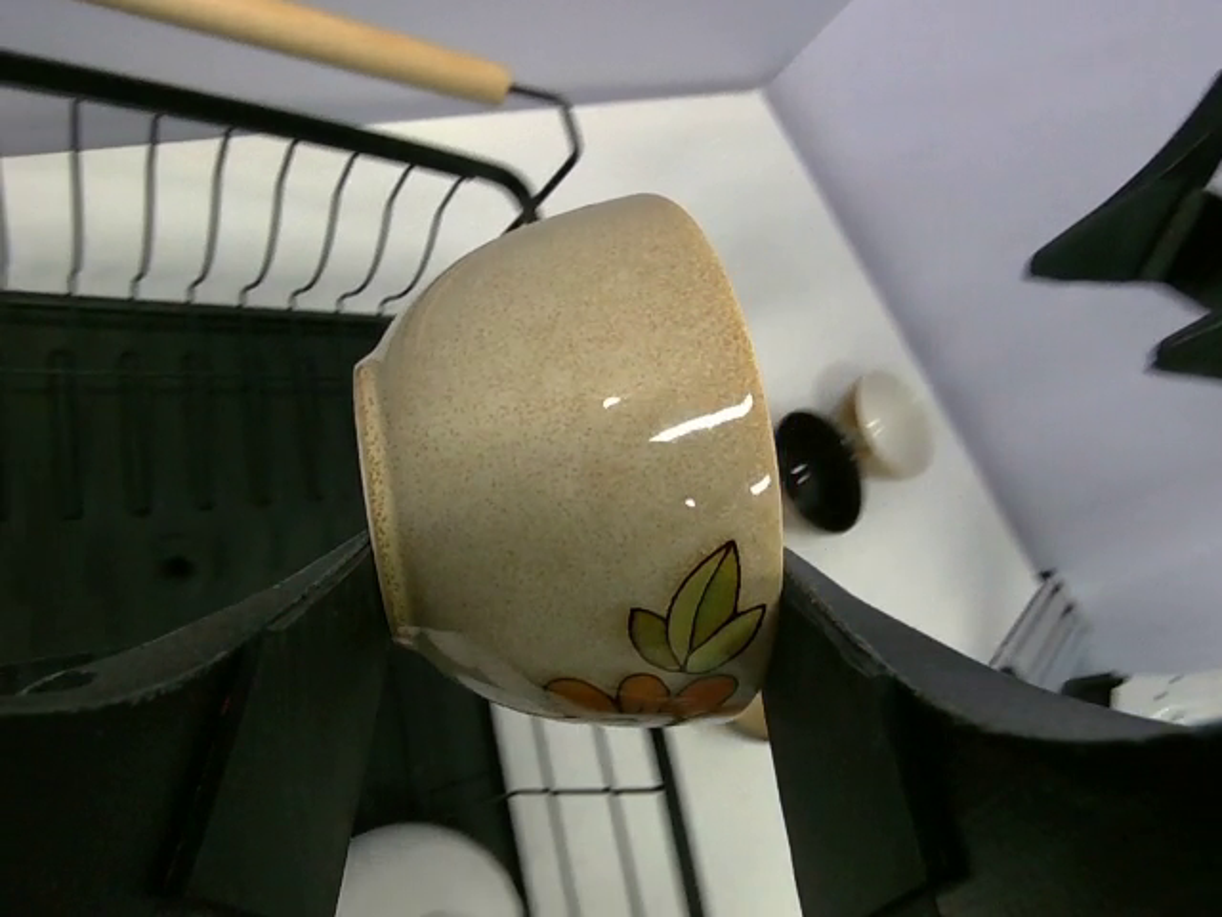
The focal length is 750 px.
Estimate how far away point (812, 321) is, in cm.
81.1
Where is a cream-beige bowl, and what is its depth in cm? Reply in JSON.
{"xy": [566, 430], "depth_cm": 10.8}
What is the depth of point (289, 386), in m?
0.442
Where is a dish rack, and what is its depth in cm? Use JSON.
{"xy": [201, 276], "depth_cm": 45.8}
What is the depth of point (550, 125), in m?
0.682
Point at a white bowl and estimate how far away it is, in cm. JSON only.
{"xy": [405, 870], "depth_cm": 32.3}
